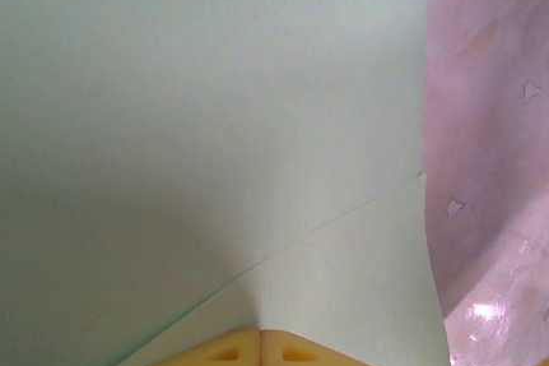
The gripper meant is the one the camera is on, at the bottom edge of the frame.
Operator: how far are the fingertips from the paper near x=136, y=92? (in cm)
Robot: 5.6 cm
